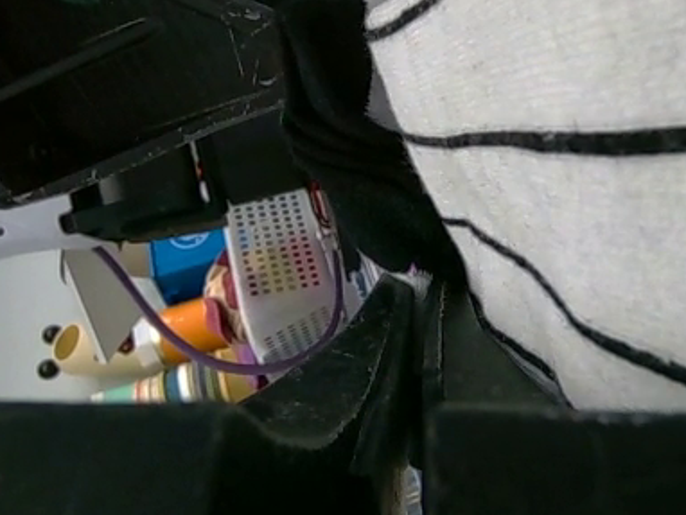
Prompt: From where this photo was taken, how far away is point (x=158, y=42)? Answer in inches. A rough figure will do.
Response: roughly 6 inches

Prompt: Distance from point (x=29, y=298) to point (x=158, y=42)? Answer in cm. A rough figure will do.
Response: roughly 283 centimeters

